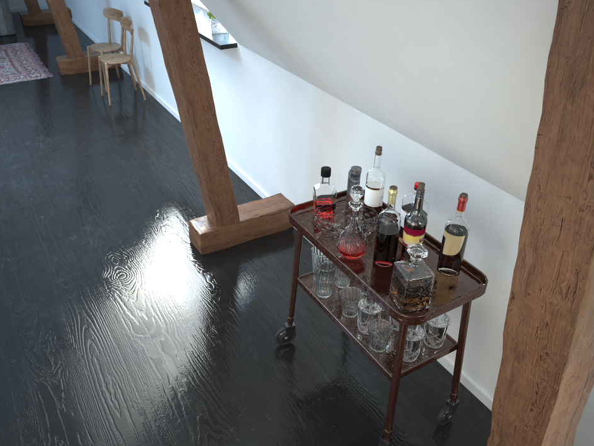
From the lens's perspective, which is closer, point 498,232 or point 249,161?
point 498,232

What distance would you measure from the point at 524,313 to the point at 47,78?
18.6 feet

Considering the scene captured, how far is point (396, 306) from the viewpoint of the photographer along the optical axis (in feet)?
5.96

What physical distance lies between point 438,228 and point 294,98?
3.86 ft

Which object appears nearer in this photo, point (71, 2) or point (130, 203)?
point (130, 203)

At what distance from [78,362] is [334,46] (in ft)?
5.77

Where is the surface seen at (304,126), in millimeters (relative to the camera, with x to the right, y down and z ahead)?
(41, -525, 3051)

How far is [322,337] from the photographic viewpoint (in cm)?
269

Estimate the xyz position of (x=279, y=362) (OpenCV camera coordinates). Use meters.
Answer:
(-0.08, 0.63, 2.55)

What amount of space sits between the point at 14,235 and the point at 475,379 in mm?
2683

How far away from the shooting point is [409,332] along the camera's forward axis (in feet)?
6.73

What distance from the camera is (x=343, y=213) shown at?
220 centimetres

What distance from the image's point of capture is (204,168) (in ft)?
9.70

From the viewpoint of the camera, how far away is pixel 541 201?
0.99m

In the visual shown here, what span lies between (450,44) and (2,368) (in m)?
2.29

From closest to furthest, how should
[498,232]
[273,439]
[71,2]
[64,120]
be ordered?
[498,232], [273,439], [64,120], [71,2]

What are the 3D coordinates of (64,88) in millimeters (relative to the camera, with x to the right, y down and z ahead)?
(-2254, -1305, 5439)

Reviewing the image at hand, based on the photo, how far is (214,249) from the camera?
127 inches

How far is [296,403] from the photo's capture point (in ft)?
7.75

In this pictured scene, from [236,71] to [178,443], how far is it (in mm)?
2309

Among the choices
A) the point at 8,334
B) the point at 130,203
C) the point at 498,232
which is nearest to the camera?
the point at 498,232

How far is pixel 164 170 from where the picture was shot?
13.3 feet
